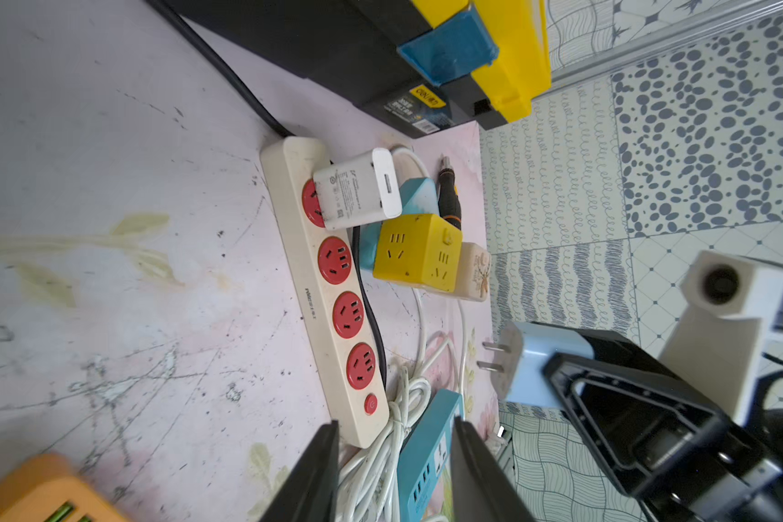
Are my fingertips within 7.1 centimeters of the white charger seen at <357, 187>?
No
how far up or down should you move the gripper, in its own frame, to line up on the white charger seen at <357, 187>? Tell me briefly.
Move 3.6 centimeters up.
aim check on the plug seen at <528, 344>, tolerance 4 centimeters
No
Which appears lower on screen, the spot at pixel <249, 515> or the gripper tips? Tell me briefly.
The spot at pixel <249, 515> is lower in the image.
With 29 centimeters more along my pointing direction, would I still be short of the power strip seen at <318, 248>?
No
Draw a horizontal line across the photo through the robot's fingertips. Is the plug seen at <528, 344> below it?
No.
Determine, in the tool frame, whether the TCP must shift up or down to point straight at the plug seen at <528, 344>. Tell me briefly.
Go down.
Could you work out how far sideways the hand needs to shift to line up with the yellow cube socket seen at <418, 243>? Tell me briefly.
2.0 centimeters to the right, roughly.
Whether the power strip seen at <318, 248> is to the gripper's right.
No
